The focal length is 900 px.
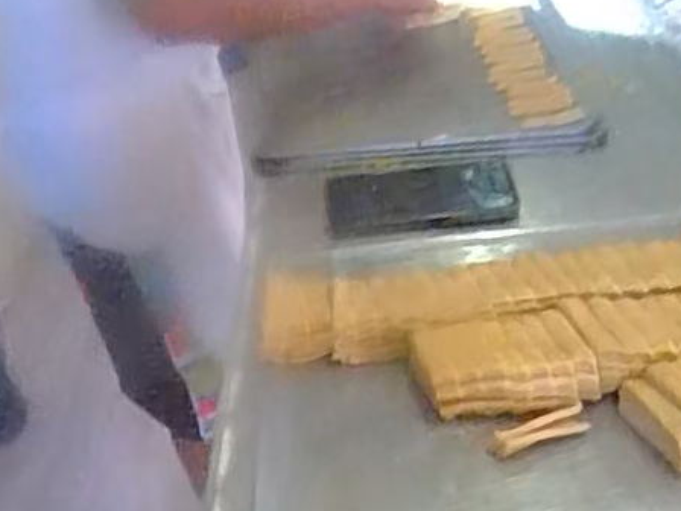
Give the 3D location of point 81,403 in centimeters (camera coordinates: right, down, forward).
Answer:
(-50.8, 29.2, 179.1)

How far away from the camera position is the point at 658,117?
2.777ft

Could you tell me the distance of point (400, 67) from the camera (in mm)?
1139

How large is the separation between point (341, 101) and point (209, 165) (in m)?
0.19

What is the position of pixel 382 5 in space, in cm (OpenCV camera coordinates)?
(4.7, -27.8, 102.2)

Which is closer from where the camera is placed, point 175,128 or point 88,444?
point 175,128

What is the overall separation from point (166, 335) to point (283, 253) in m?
0.41

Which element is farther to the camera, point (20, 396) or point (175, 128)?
point (20, 396)

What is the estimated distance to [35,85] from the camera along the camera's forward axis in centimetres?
103.0

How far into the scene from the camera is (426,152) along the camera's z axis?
865 millimetres

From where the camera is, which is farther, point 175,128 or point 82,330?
point 82,330

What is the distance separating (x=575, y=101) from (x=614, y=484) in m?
0.47

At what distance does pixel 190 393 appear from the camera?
1130 mm

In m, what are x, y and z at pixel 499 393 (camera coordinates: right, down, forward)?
(0.105, 0.091, 0.589)

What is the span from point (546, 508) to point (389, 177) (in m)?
0.39

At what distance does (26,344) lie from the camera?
176.6 centimetres

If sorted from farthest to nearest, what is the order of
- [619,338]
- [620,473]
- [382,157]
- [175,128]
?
[175,128], [382,157], [619,338], [620,473]

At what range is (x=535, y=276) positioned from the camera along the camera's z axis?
0.65 m

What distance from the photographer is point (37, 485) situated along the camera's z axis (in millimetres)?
1798

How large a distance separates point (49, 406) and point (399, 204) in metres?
1.22

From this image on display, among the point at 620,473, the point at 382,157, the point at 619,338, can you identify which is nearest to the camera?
the point at 620,473

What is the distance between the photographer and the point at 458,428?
58.8 centimetres

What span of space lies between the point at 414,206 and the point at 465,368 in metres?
0.24
